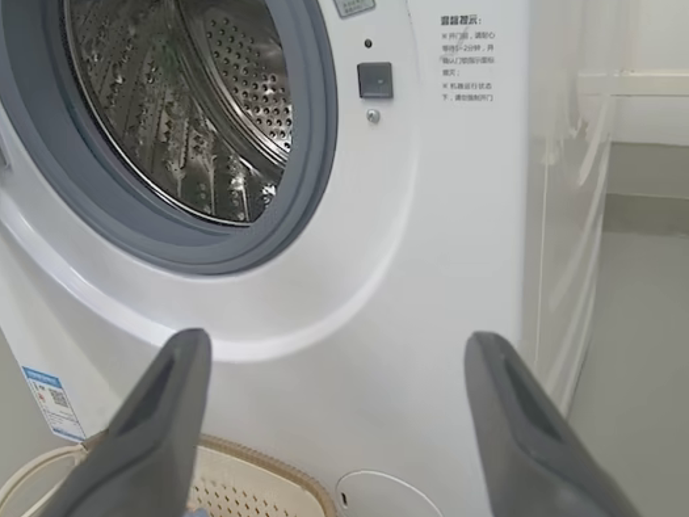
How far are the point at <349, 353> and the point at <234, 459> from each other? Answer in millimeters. Straight line: 188 millimeters.
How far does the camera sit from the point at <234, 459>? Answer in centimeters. The point at <234, 459> sits about 60.2 centimeters away.
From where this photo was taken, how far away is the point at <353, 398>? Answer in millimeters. Around 529 millimeters.
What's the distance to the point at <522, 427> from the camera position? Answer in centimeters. The camera is 8.4 centimeters from the point at <522, 427>.
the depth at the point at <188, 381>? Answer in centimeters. That's 9.3 centimeters.
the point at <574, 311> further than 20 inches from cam Yes.
